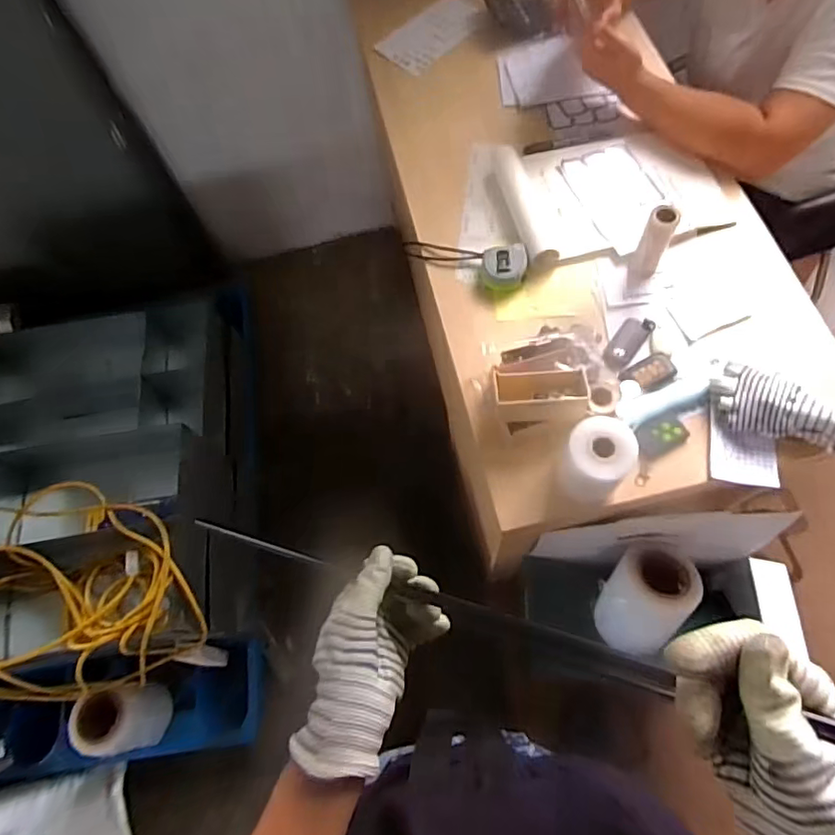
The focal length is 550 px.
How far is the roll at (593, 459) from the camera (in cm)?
62.7
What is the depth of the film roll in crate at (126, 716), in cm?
107.4
